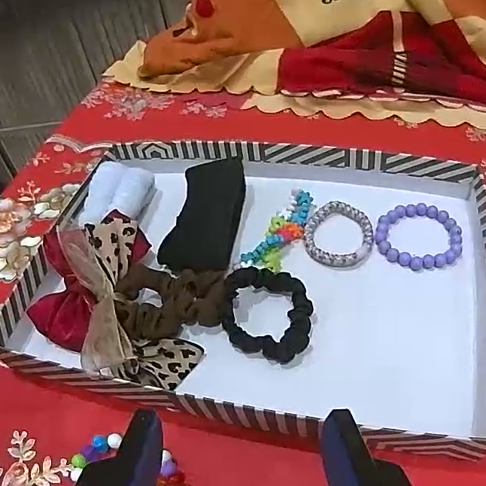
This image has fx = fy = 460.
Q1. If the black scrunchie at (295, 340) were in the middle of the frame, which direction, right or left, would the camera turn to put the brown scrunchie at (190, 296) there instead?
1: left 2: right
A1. 1: left

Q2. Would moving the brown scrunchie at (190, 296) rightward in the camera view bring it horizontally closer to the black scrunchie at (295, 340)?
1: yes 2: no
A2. 1: yes

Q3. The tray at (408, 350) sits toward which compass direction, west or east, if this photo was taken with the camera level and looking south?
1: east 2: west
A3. 2: west

